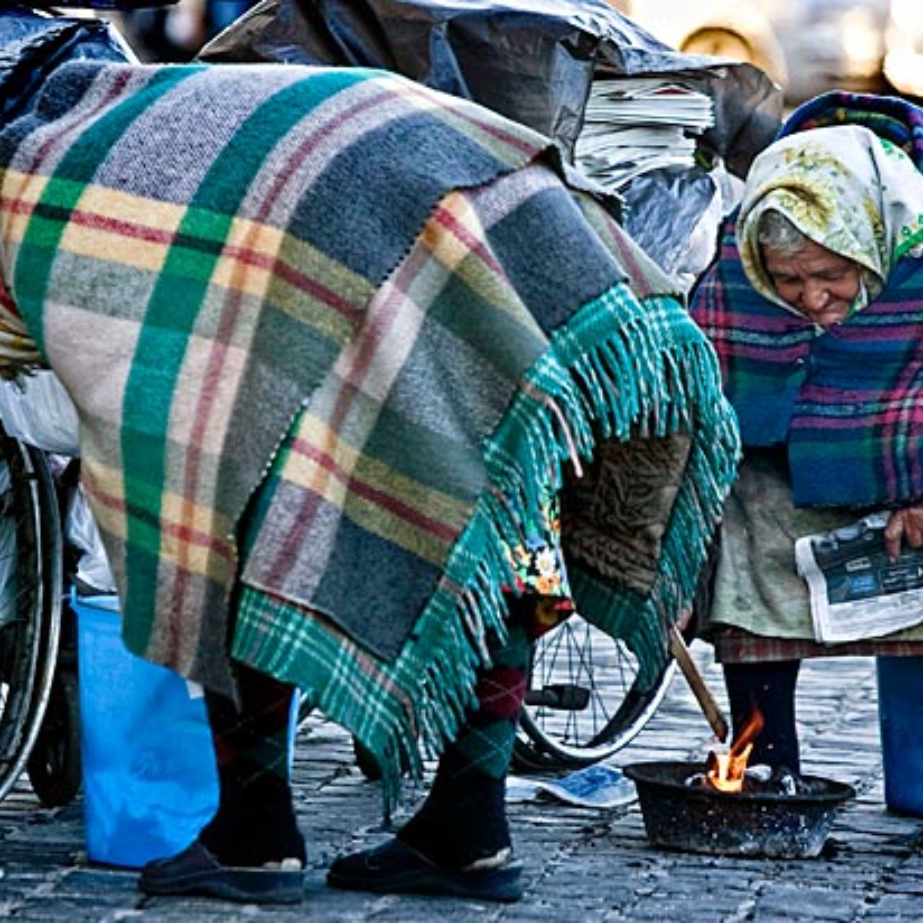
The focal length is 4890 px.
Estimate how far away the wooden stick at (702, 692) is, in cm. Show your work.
Edges: (671, 632), (726, 740)
Real size ≈ 26.4 cm
Size in the image = √((726 - 671)² + (740 - 632)²) = 121 px
Distance = focal length · real size / size in the image = 4890 · 26.4 / 121 = 1066.9 cm
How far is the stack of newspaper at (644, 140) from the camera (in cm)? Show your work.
Edges: (582, 127), (712, 127)
Real size ≈ 29.3 cm
Size in the image = 712 - 582 = 130 px
Distance = focal length · real size / size in the image = 4890 · 29.3 / 130 = 1102.1 cm
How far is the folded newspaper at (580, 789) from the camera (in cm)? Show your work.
Edges: (507, 786), (634, 786)
Real size ≈ 28.6 cm
Size in the image = 634 - 507 = 127 px
Distance = focal length · real size / size in the image = 4890 · 28.6 / 127 = 1101.2 cm
